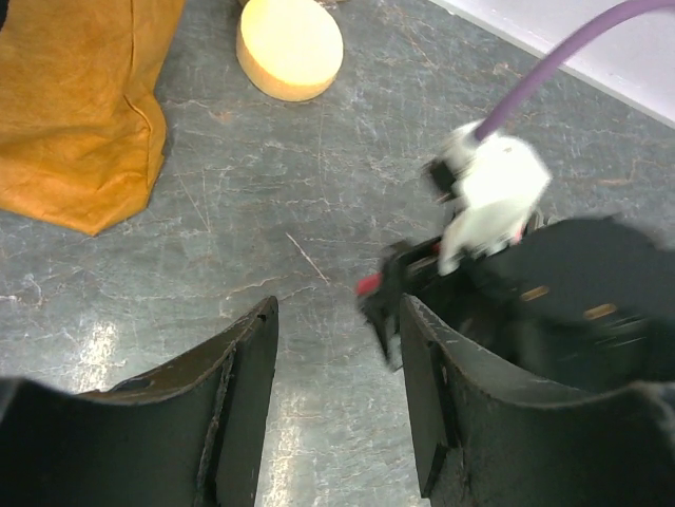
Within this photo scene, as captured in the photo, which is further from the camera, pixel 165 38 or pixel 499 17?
pixel 499 17

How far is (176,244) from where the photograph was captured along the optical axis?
0.378 metres

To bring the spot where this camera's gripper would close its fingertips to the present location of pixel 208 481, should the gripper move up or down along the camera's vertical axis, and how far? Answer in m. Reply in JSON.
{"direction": "down", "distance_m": 0.020}

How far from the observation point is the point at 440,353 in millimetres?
94

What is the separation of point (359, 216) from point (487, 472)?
401 millimetres

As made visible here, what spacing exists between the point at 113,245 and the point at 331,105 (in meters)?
0.271

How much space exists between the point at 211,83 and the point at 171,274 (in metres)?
0.197

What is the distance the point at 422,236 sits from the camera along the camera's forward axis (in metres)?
0.485

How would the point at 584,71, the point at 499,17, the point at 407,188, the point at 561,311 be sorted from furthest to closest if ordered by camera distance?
1. the point at 584,71
2. the point at 499,17
3. the point at 407,188
4. the point at 561,311

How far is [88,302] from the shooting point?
0.343 metres

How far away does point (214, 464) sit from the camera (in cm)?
7.4

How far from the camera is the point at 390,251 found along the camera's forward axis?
25.3cm

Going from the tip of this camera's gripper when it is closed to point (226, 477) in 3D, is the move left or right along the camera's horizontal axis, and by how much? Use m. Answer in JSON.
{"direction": "left", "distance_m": 0.021}

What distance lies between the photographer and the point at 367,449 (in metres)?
0.414

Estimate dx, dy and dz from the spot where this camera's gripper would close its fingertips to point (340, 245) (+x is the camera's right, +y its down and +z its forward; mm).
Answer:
(-2, -29, 292)

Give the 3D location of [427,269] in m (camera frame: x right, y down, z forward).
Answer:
(0.050, 0.009, 0.245)

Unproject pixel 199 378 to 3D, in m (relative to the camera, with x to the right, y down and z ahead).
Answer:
(-0.027, 0.023, 0.077)

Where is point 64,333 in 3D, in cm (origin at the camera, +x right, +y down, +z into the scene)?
(-22.7, 6.4, 33.3)

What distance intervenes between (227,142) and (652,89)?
2.373ft

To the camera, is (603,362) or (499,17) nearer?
(603,362)

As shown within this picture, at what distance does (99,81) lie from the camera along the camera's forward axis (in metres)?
0.263

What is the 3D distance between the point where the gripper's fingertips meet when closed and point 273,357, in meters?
0.029

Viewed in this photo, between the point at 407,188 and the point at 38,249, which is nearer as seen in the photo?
the point at 38,249

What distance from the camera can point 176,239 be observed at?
0.379 metres

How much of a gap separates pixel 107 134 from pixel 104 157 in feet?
0.105

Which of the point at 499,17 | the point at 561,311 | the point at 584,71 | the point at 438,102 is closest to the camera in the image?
the point at 561,311

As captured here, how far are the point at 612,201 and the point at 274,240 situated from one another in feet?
1.757
